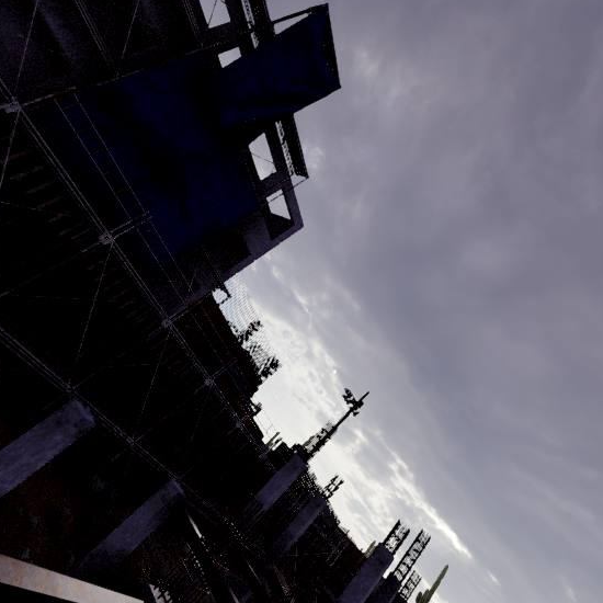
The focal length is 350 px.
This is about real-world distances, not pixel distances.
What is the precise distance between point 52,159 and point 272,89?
39.3 feet

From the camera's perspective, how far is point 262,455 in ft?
71.2

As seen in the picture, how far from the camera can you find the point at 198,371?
17.8 meters

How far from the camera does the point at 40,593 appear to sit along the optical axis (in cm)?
376

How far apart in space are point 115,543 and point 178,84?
17.3 metres

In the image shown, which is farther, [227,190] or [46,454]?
[227,190]

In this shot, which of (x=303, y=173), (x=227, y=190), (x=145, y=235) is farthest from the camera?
(x=303, y=173)

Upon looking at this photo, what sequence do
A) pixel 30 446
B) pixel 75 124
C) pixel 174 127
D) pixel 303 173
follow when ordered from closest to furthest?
1. pixel 30 446
2. pixel 75 124
3. pixel 174 127
4. pixel 303 173

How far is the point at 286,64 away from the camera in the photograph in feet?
57.6

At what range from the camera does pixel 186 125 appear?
15931mm

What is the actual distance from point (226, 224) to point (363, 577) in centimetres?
1680

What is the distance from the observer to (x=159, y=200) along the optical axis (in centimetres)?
1648

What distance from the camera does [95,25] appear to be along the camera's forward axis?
13853 mm

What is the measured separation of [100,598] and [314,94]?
852 inches

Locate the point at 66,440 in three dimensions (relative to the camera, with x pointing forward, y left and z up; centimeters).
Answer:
(849, 552, -323)

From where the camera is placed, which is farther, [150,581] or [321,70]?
[321,70]

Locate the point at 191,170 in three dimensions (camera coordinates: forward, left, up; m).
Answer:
(16.90, 5.36, 6.42)

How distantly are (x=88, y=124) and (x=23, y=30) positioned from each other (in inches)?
267

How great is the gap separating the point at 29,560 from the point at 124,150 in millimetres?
14355

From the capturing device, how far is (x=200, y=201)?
17.8 m

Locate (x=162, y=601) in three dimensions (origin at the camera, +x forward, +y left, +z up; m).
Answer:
(5.58, 2.11, -4.54)

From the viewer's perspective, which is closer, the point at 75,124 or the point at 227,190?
the point at 75,124

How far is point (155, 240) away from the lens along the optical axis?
17.1 meters
